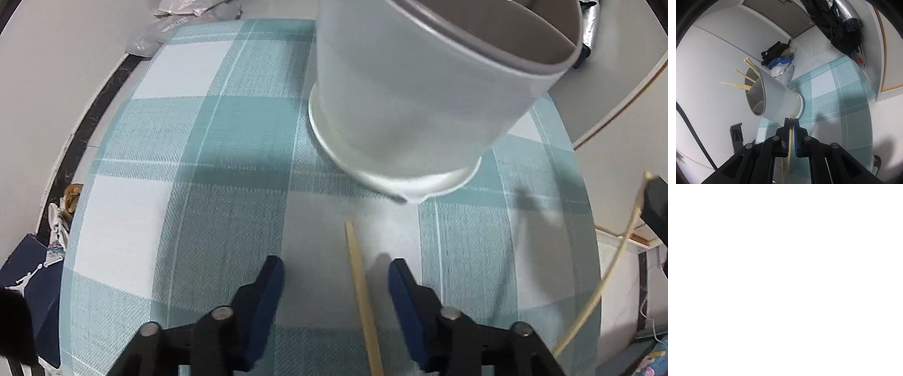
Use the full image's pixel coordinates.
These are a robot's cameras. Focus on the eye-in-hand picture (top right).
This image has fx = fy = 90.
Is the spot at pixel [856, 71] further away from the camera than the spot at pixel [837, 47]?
nope
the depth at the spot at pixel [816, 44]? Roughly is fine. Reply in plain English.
That's 118 cm.
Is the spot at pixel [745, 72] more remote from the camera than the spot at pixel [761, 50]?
nope
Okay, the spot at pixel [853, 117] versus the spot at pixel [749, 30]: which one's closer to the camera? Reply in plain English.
The spot at pixel [853, 117] sits closer.
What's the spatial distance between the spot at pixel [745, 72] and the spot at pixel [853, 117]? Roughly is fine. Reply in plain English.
It's about 132 cm.
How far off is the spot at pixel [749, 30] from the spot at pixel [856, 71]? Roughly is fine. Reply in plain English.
Around 198 cm.
